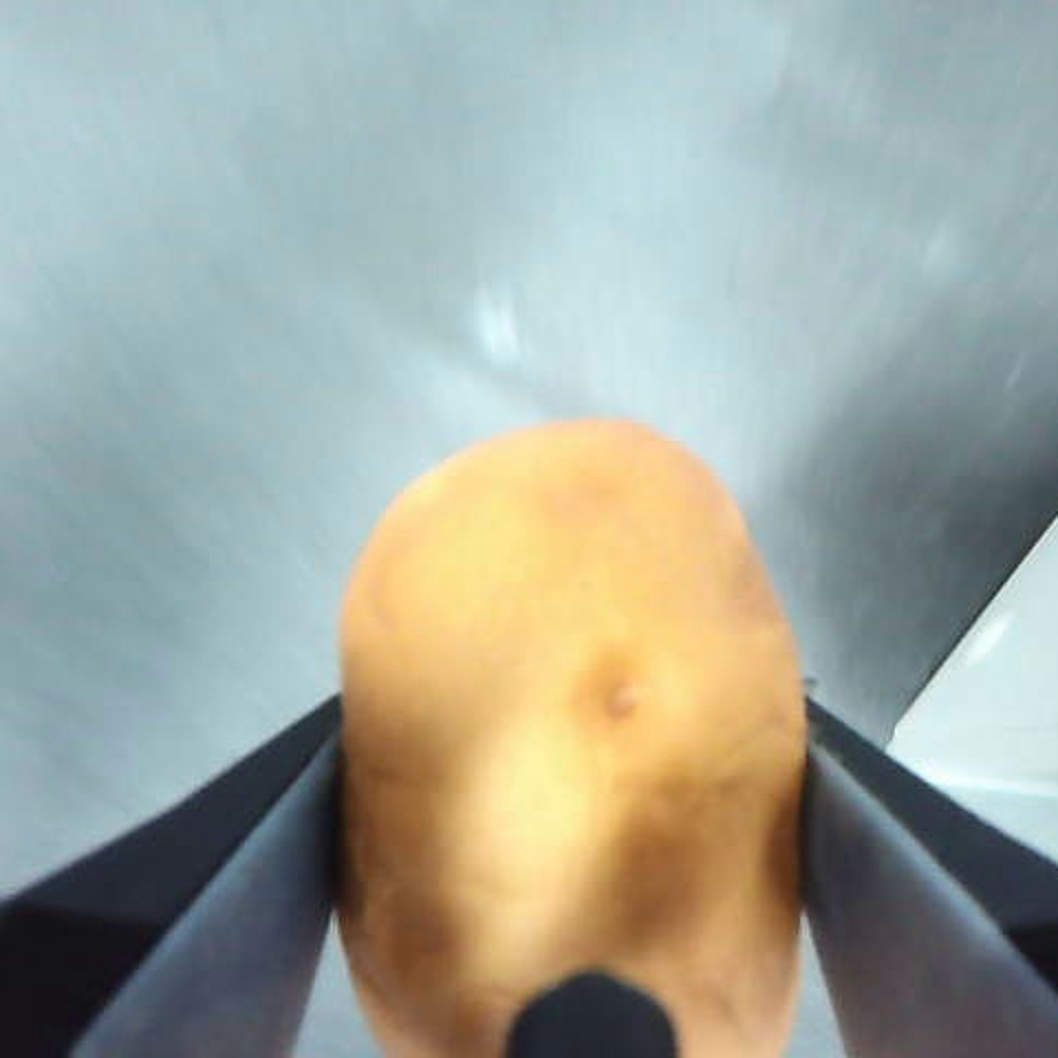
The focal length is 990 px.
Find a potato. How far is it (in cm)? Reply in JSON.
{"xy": [574, 728], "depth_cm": 9.1}
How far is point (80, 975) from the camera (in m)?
0.07
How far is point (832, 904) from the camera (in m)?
0.11
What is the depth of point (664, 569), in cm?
10.1
